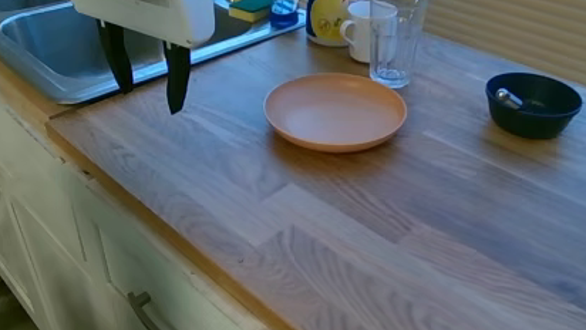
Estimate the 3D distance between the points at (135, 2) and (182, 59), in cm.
7.7
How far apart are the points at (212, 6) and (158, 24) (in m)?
0.062
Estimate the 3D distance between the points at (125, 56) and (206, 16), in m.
0.161
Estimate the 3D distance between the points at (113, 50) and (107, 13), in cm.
5.2
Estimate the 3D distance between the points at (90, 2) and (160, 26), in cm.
11.2
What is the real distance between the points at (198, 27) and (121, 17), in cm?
10.9
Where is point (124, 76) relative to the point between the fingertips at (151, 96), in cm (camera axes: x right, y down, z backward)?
-3.5, -2.5, -0.7
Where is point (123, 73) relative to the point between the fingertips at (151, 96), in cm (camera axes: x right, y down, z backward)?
-3.6, -2.8, -0.4
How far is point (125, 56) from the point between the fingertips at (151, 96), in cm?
5.7
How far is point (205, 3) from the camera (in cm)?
56.4
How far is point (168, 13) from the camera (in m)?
0.569
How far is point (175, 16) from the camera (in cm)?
56.4
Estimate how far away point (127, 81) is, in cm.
69.2
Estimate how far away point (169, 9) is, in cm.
56.5
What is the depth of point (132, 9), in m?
0.598
